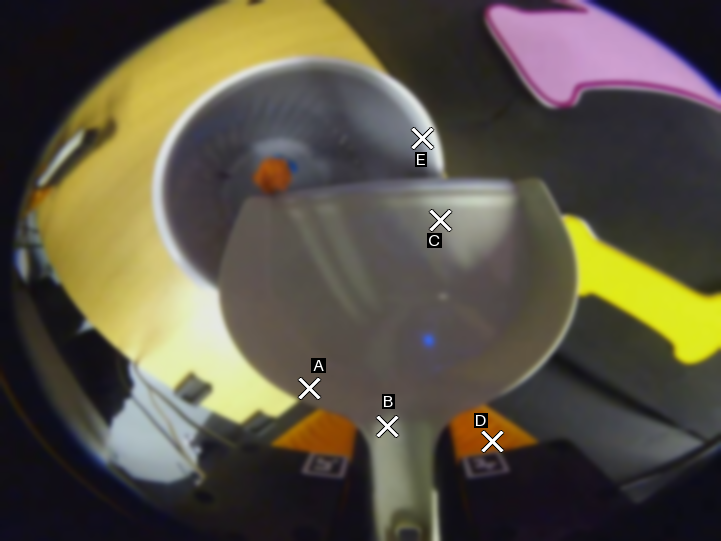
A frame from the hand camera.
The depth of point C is 6.3 in.
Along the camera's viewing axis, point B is 3.7 in out.
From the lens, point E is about 7.4 in away.
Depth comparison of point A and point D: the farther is point A.
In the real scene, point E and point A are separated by 8.6 in, point to point.
